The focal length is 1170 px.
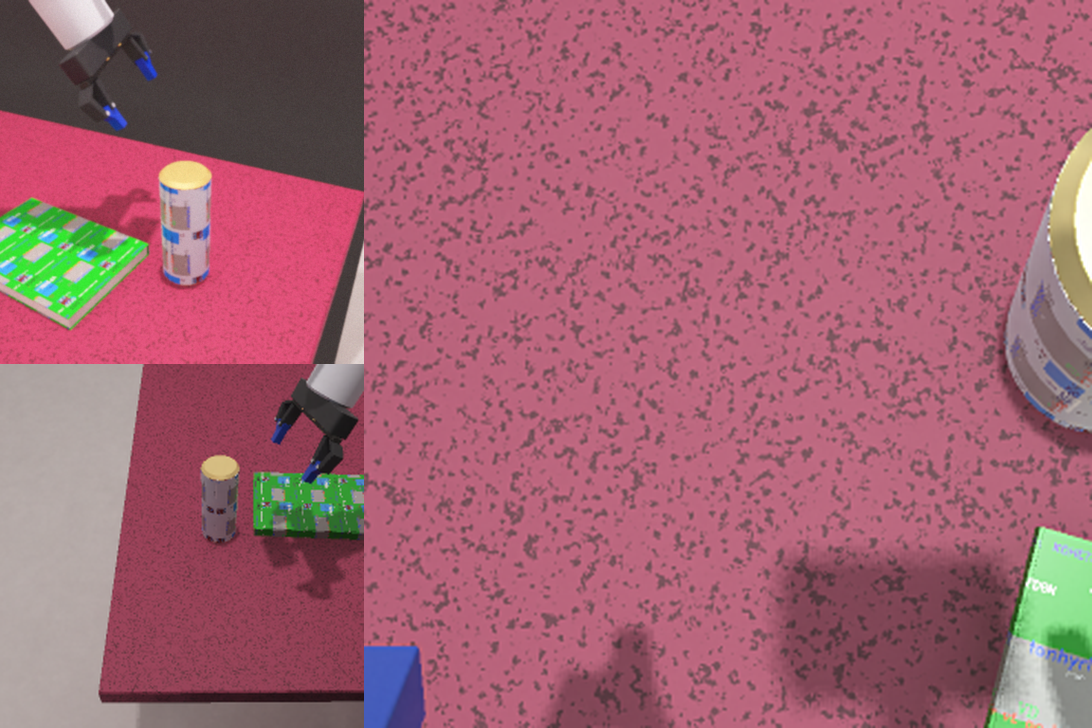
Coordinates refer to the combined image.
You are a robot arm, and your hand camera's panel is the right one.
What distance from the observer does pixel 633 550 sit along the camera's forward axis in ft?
1.121

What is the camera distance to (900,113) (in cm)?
34.6

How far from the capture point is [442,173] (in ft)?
1.208

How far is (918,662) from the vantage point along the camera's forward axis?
1.063 ft

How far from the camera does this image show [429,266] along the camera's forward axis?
1.196ft

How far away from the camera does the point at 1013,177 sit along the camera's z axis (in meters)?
0.338

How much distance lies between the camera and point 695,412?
344mm

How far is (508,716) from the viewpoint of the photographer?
0.341 metres

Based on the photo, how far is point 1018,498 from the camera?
0.325m
